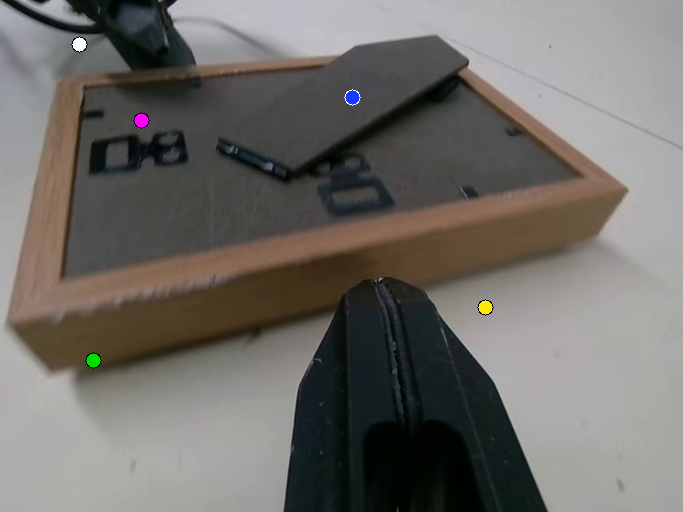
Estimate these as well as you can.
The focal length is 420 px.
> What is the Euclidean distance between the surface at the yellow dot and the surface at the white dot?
0.255 m.
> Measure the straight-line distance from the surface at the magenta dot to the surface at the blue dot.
0.081 m.
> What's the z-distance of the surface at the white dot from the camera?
0.232 m.
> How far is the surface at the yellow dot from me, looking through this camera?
0.125 m.
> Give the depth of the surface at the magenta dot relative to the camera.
0.157 m.
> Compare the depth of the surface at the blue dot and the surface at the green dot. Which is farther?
The surface at the blue dot.
